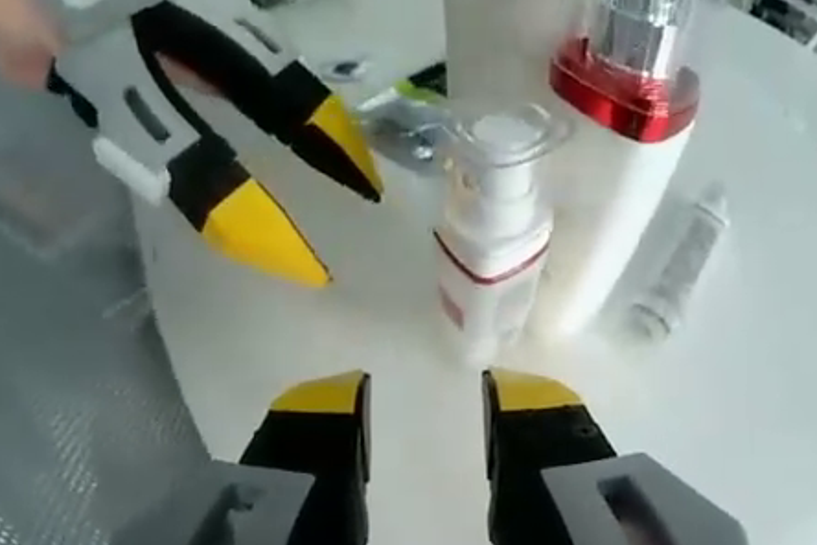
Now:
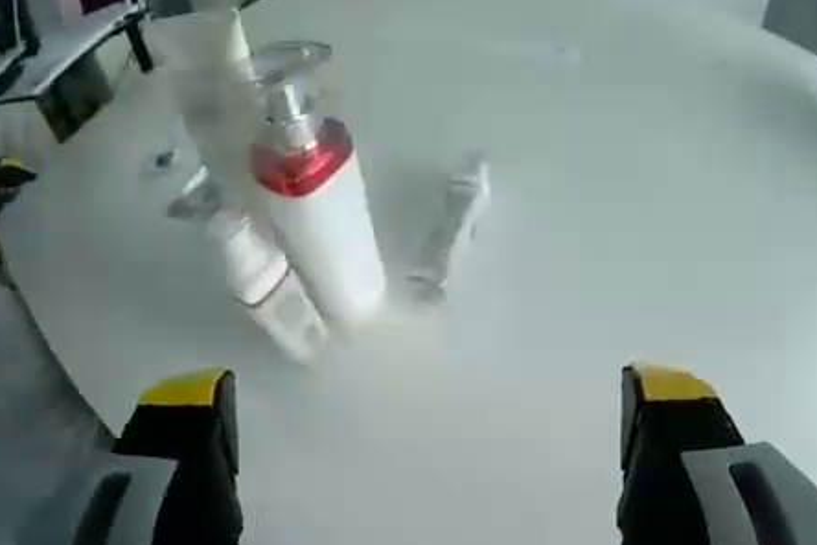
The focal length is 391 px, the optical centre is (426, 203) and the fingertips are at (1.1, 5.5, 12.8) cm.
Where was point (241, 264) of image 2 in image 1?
[504, 216]
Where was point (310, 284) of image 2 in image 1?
[544, 273]
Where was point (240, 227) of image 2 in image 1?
[525, 157]
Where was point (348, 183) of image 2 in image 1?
[671, 153]
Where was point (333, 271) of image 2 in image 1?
[585, 265]
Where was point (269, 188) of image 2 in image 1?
[593, 115]
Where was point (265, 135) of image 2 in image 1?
[605, 34]
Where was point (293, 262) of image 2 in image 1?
[551, 237]
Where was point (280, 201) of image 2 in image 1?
[605, 139]
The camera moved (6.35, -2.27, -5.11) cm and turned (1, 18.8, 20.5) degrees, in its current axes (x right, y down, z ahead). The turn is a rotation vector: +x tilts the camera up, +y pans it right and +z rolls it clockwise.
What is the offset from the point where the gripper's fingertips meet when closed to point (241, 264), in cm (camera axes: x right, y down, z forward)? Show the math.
Same point in image 1: (504, 216)
Lens distortion: too large to triangulate
Estimated depth ~ 14.3 cm
Right of the camera ~ -7.4 cm
Down from the camera ~ 2.4 cm
From the fingertips = (right, down, depth) - fingertips = (-7.4, 2.4, 14.3) - (1.1, 5.5, 12.8) = (-8.5, -3.1, 1.5) cm
Between the fingers? no
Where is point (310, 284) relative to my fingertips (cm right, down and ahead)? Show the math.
Same point in image 1: (544, 273)
Lens distortion: too large to triangulate
Estimated depth ~ 19.7 cm
Right of the camera ~ -6.2 cm
Down from the camera ~ 4.3 cm
From the fingertips = (right, down, depth) - fingertips = (-6.2, 4.3, 19.7) - (1.1, 5.5, 12.8) = (-7.3, -1.2, 6.9) cm
Between the fingers? no
